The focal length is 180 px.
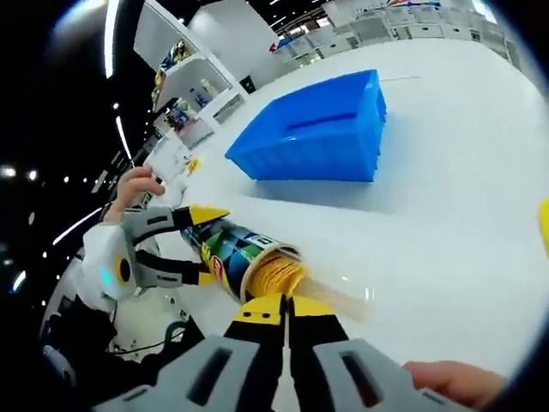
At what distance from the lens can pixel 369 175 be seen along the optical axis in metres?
0.170

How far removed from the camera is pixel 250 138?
30.2 cm

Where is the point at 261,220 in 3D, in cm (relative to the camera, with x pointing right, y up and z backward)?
(-3.1, -1.9, -25.1)

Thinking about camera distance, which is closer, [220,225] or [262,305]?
[262,305]

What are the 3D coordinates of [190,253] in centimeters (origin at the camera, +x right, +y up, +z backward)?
(-19.0, -9.5, -32.4)

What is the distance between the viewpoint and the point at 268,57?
6.749 ft

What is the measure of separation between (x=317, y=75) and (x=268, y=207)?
0.597 metres

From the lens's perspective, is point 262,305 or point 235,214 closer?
point 262,305

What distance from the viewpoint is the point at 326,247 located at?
0.171 meters

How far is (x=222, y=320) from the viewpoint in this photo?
0.186 m

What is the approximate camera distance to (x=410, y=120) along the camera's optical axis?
0.615ft

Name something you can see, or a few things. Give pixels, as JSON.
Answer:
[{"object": "white table", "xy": [446, 197]}, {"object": "blue rectangular plastic box", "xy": [317, 130]}, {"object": "clear plastic tray", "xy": [339, 295]}]

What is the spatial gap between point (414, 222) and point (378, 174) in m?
0.071

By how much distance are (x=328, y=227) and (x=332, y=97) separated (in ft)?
0.710

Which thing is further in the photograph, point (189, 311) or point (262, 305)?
point (189, 311)

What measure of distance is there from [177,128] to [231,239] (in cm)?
145.1

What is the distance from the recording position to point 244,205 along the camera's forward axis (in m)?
0.296

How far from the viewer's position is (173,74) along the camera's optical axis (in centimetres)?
72.7
